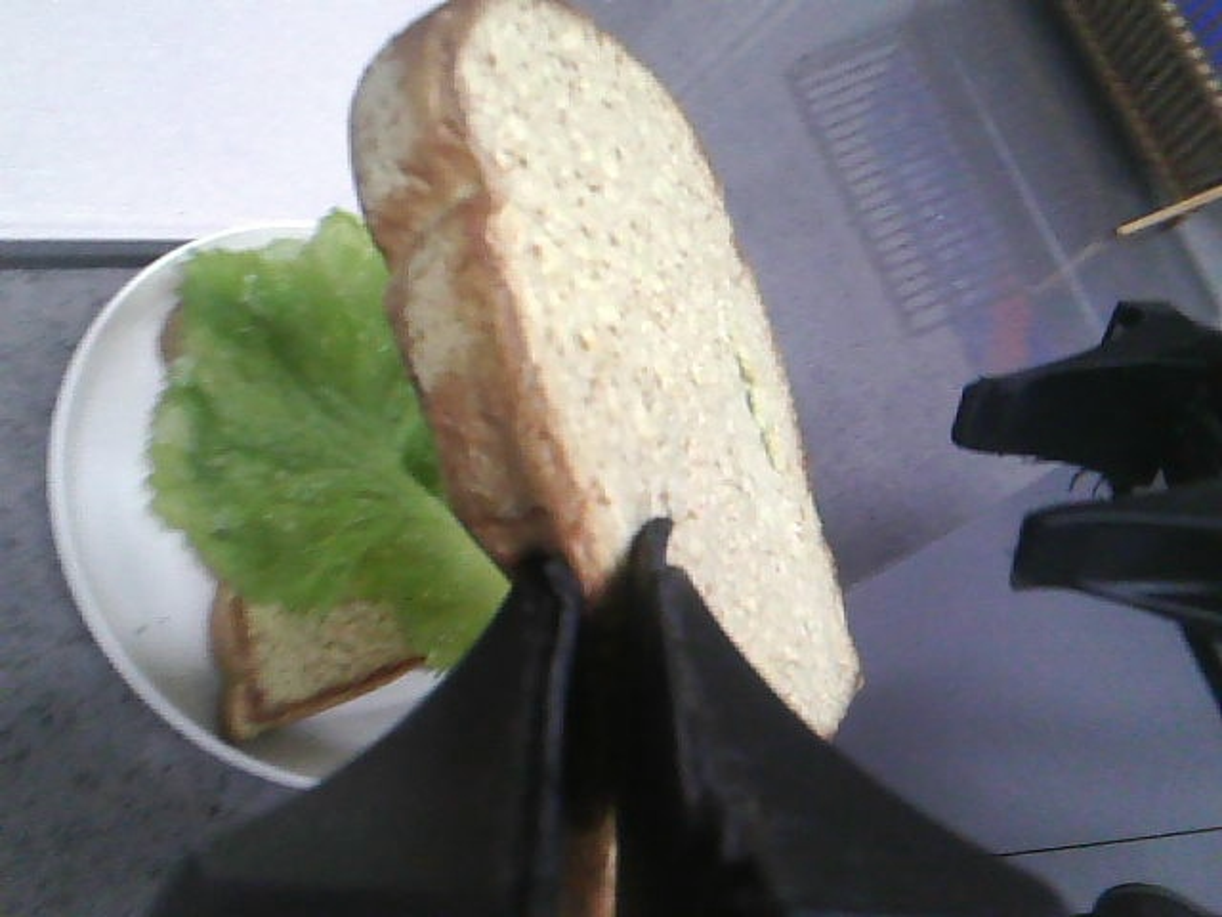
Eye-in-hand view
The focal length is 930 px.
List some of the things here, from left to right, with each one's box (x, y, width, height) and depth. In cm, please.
- white plate: [48, 224, 385, 563], 25.5 cm
- green lettuce leaf: [149, 212, 357, 455], 27.3 cm

